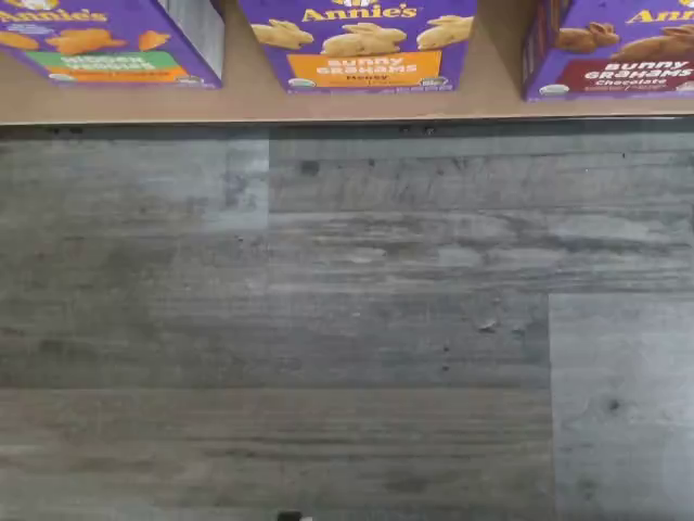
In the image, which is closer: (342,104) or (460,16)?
(460,16)

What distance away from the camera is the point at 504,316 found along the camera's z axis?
56.9 centimetres

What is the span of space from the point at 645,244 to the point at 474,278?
148mm

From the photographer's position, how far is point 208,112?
1.751ft

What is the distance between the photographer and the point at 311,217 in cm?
58.9

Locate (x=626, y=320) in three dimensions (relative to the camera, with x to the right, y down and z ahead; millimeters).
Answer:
(230, 41, 561)

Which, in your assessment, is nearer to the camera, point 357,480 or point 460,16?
point 460,16

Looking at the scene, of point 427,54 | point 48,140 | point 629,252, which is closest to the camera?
point 427,54

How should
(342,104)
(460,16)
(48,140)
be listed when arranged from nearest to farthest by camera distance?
(460,16), (342,104), (48,140)

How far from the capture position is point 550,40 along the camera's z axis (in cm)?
41.7

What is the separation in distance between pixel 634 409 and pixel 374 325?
0.755ft

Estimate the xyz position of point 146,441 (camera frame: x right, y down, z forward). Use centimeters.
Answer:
(-18.5, 14.9, 58.2)

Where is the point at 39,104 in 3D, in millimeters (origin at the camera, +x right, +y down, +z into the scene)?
(-260, -137, 541)

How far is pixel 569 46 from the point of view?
0.412 metres

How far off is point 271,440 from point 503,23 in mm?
396

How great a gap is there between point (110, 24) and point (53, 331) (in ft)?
0.995

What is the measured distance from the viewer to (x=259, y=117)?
1.744 feet

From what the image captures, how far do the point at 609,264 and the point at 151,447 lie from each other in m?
0.432

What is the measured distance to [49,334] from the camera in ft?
1.959

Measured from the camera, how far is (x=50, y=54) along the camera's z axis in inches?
18.28

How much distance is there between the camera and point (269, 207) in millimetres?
593

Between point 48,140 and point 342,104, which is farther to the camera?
point 48,140

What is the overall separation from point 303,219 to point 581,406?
0.953 ft
